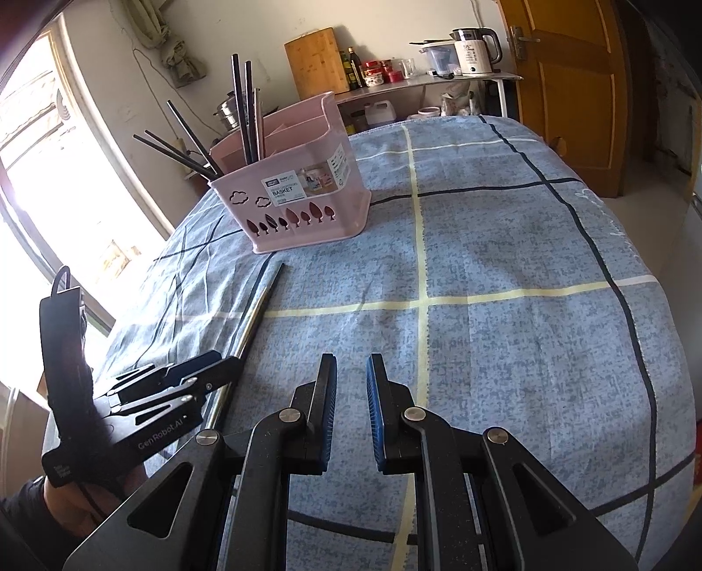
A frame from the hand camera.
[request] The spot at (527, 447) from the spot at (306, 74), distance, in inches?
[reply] 68.8 in.
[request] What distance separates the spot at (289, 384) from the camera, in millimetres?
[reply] 187 mm.
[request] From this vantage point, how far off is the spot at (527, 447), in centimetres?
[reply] 10.5 cm.
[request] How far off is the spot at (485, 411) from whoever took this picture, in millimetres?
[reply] 130 mm.
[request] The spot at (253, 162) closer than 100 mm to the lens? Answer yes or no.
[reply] No.
